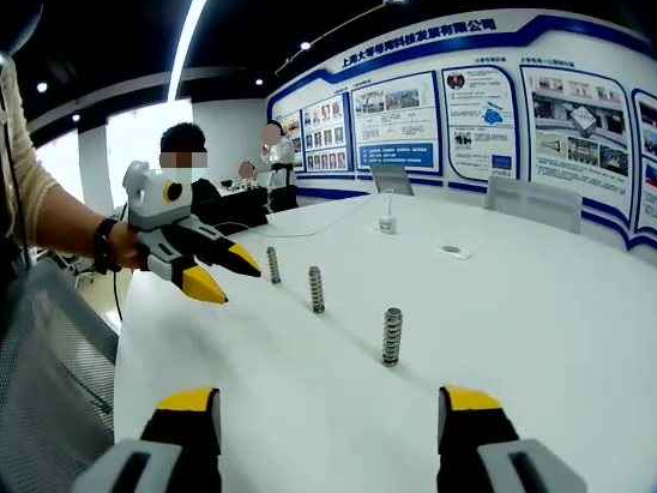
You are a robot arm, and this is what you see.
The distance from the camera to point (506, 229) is 0.615 meters.
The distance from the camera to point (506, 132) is 1.492 meters.
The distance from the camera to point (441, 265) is 0.408 meters.
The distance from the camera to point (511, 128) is 1.446 meters.
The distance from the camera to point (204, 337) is 0.261 meters.
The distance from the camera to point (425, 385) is 0.180 meters.
